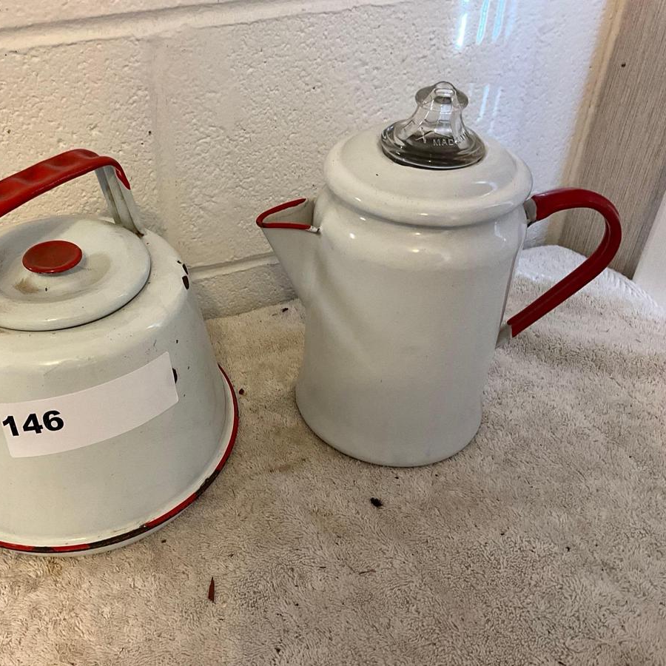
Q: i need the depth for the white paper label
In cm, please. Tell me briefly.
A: Maybe 55.7 cm.
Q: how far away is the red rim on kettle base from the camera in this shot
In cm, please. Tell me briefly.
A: Maybe 59.7 cm.
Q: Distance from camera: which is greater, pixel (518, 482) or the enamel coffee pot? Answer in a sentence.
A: Pixel (518, 482) is more distant.
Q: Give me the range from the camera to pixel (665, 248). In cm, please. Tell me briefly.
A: Looks like 79.4 cm.
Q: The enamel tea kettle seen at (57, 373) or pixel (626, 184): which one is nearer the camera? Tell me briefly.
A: Going with the enamel tea kettle seen at (57, 373).
